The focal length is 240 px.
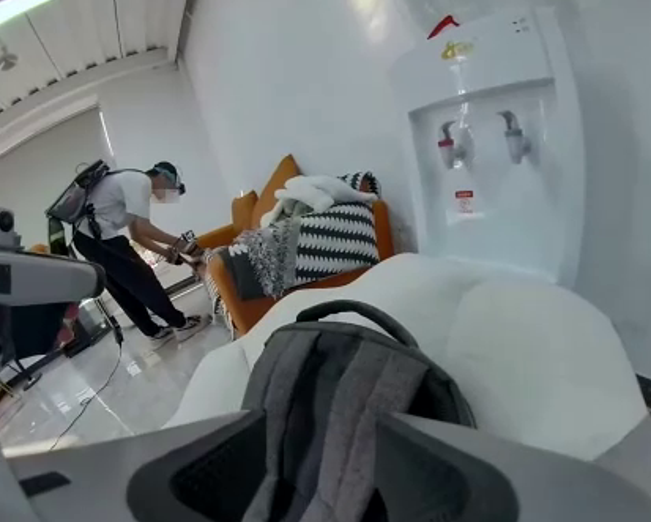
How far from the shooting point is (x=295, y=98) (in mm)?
1092

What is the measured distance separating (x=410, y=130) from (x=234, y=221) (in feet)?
6.064

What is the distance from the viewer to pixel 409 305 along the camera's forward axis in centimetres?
32.1

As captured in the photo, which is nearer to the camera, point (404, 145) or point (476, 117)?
point (476, 117)

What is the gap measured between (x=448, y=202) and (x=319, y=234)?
39.6 centimetres

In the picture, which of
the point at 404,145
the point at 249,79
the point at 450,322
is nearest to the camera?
the point at 450,322

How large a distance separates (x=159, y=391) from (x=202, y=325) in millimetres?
570

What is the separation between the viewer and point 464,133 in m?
0.332

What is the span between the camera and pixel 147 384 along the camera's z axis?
108.3 cm

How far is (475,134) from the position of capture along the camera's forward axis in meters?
0.320

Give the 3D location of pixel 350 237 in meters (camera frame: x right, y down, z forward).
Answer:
(0.081, -0.077, 0.772)

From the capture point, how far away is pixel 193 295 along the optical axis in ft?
7.612

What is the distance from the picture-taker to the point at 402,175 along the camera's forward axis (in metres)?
0.812

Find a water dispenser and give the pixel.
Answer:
(486, 141)

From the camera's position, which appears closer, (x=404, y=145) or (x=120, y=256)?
(x=404, y=145)

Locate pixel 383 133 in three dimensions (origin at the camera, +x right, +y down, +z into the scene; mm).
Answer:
(205, -455, 800)

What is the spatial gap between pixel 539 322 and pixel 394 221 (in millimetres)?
760

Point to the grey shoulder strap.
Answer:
(347,401)

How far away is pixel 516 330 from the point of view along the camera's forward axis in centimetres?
20.6
